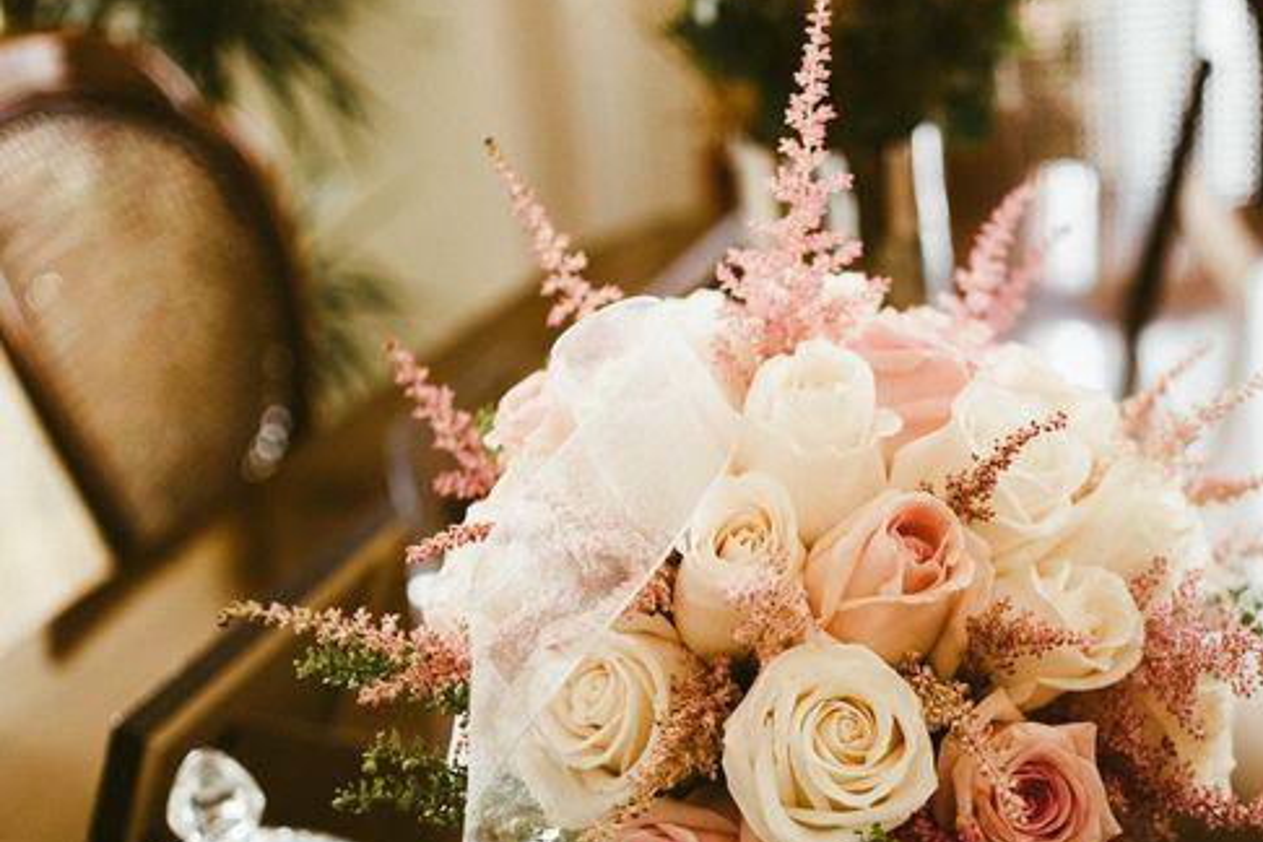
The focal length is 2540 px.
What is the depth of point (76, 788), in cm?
102.0
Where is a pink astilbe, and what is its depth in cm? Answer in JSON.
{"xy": [1186, 799], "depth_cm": 70.3}
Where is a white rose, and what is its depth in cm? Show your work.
Pixel: (1038, 461)
Edge pixels: (996, 570), (1043, 367)
Span in the image = √((1043 − 996)² + (570 − 367)²) = 208 px
True span ≈ 5.7 cm
Depth = focal length × true span ÷ span in the image = 2540 × 5.7 ÷ 208 = 69.6 cm
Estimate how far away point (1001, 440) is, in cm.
68.7
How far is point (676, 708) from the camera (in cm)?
66.7
